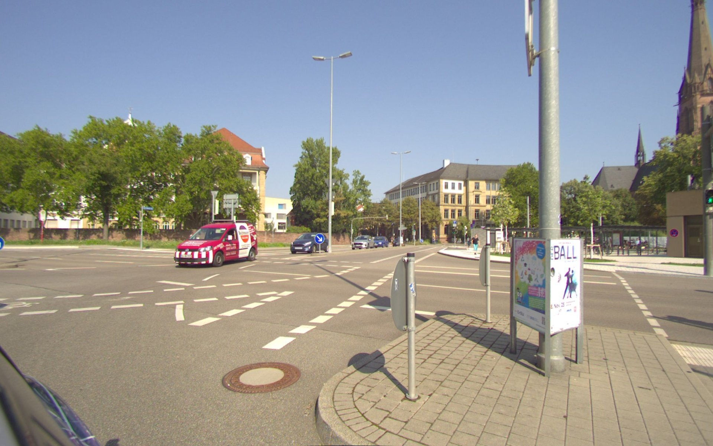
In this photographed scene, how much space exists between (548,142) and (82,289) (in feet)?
36.5

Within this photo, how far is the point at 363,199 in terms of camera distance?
75.3 metres

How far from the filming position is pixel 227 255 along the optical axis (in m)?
15.2

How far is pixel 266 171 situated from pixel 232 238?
208 ft

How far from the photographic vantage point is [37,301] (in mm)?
7953

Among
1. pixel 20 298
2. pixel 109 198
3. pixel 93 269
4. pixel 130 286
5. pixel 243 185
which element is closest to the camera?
pixel 20 298

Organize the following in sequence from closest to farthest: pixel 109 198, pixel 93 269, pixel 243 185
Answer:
pixel 93 269
pixel 109 198
pixel 243 185

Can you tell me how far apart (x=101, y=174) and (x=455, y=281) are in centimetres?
4090

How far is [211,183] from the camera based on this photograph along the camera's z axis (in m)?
59.2

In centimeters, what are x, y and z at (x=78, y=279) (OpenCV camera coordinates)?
(-845, 174, 1148)

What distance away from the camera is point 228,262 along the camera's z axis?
1547 centimetres

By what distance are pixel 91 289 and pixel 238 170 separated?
5450cm

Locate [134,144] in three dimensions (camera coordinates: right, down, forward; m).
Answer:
(-34.16, -11.83, 58.41)

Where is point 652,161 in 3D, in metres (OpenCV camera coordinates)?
(54.67, -10.69, 67.20)

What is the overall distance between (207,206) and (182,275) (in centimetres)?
5438

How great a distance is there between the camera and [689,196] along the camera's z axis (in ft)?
82.5

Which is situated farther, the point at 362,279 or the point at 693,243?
the point at 693,243

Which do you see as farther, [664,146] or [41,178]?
[664,146]

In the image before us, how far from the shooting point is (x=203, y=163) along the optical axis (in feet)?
187

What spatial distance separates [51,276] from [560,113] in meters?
15.0

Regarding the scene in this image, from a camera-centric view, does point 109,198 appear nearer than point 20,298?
No

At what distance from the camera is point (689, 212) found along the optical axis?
25.2 metres

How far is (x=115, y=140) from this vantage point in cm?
5408
